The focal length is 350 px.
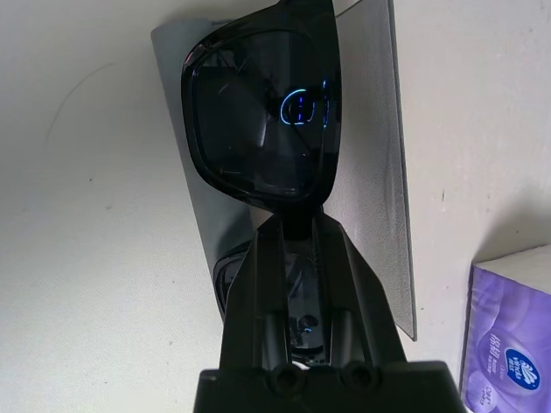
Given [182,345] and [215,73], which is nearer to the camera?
[215,73]

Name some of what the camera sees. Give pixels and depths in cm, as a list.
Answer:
- black sunglasses (260, 129): 11.7 cm

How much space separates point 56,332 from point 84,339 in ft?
0.041

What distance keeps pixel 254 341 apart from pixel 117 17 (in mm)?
134

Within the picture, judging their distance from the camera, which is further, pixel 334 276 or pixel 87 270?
pixel 87 270

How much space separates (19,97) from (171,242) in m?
0.084

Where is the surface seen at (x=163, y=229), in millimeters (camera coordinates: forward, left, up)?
(162, 53, -11)

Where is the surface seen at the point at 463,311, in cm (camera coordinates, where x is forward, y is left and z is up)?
(25.5, -14.0, -7.8)

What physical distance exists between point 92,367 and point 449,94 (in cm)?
24.3

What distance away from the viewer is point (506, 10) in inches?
8.00

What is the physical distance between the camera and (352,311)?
0.270 ft

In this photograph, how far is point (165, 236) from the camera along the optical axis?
16.3 centimetres

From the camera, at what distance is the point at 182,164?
6.23 inches

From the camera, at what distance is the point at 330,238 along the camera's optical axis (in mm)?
110

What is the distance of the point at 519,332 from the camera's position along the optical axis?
0.225 m

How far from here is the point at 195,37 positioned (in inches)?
5.83

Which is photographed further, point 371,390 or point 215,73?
point 215,73

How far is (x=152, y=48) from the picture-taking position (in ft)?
0.469
